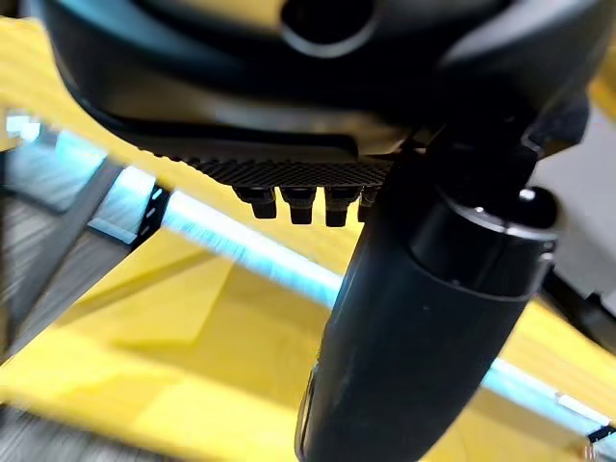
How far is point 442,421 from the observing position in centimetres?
6.0

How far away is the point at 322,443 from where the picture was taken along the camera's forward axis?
0.245 ft

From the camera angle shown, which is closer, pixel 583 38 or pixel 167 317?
pixel 583 38

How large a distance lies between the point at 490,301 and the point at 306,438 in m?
0.064

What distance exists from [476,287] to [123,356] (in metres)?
0.530

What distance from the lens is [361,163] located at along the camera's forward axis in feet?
0.202

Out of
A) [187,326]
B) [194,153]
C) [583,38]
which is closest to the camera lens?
[583,38]

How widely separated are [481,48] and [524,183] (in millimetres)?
21

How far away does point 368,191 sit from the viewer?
0.335 feet

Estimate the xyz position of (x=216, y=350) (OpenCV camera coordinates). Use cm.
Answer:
(-17.9, 18.5, 49.7)

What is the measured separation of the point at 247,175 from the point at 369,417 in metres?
0.068

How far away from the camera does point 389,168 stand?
6.2 cm

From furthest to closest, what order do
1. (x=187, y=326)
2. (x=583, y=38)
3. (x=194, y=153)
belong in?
(x=187, y=326) > (x=194, y=153) > (x=583, y=38)

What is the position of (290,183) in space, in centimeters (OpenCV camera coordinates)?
(-0.9, -1.7, 8.5)

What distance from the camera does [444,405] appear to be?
5.9 centimetres

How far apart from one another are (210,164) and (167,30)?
3.3 centimetres

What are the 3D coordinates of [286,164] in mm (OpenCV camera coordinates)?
(-8, -18, 68)

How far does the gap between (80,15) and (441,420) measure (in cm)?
9.2

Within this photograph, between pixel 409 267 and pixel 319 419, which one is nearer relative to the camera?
pixel 409 267

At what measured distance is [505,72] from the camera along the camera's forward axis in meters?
0.040

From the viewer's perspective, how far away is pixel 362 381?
0.202 feet

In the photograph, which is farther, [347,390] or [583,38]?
[347,390]

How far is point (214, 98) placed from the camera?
48 millimetres
